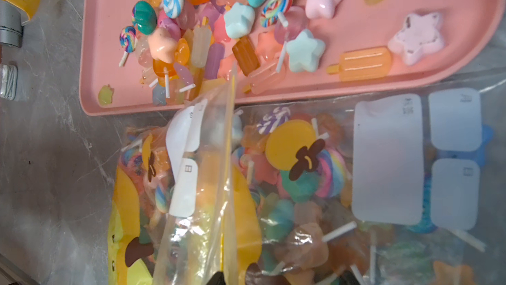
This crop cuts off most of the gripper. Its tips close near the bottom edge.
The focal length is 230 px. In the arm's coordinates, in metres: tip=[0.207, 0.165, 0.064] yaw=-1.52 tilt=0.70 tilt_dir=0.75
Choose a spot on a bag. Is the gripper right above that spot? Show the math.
Bag: at (387, 255)
Going straight down, the gripper lands at: (307, 262)
Offset right in the picture ~ 0.036 m
Offset up in the picture ~ 0.002 m
Picture right, in the arm's axes = (cos(yaw), sin(yaw)) = (cos(-1.52), sin(-1.52)) = (0.051, -0.999)
Picture up, in the arm's axes = (-sin(yaw), cos(yaw)) = (0.999, 0.051)
Move = offset right * picture right + offset up * picture up = 0.036 * (0.051, -0.999) + 0.002 * (0.999, 0.051) = (0.004, -0.036) m
Goal = tip + move = (0.207, 0.165) + (0.004, -0.036) = (0.211, 0.129) m
Distance to move = sqrt(0.004**2 + (-0.036)**2) = 0.036 m
Lined up (within 0.02 m)? 0.036 >= 0.02, so no
